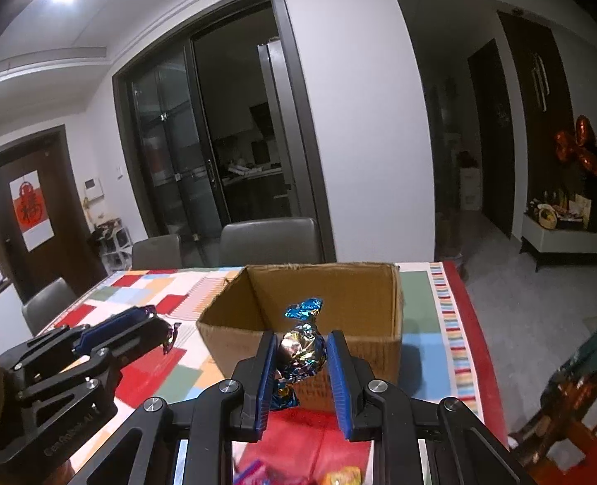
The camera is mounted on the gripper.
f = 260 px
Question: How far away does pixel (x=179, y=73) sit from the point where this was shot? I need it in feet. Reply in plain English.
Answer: 4.6 feet.

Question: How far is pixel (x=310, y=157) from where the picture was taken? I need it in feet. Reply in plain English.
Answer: It's about 4.4 feet away.

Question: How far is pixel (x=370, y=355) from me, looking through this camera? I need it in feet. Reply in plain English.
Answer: Maybe 0.7 feet.

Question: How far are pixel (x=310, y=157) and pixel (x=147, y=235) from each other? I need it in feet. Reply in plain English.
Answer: It comes to 5.1 feet.

